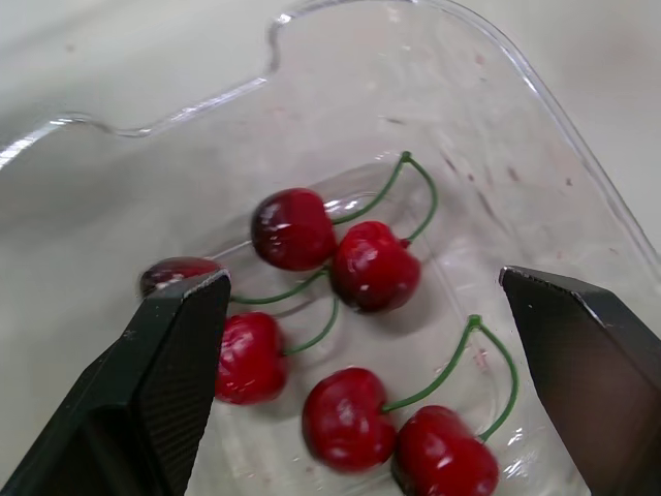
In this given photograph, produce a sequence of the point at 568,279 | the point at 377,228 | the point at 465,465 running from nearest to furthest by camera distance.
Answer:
the point at 568,279, the point at 465,465, the point at 377,228

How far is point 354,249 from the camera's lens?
147 millimetres

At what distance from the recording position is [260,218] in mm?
149

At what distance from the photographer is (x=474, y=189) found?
158 mm

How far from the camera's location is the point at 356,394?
0.134 m

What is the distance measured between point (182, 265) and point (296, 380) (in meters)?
0.060

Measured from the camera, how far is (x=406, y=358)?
0.487 ft

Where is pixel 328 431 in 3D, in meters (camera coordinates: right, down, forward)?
(-0.001, 0.058, 0.129)

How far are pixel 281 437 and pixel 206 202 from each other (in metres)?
0.101

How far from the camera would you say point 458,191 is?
158 millimetres

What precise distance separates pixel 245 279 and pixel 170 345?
104mm

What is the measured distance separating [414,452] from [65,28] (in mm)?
268

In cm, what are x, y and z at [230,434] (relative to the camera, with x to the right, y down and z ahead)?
(-3.8, 7.0, 15.2)

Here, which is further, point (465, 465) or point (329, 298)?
point (329, 298)

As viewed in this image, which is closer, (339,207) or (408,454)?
(408,454)

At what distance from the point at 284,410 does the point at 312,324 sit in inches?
1.30

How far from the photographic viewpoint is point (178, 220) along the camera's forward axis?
17.8 cm

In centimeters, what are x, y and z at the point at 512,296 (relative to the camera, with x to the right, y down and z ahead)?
(4.2, 1.1, 9.5)

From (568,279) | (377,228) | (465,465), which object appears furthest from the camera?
(377,228)

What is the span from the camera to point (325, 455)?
12.8 centimetres

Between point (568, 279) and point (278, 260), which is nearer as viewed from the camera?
point (568, 279)

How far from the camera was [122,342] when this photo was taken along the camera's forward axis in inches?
2.51

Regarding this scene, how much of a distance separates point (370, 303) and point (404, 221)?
0.120ft
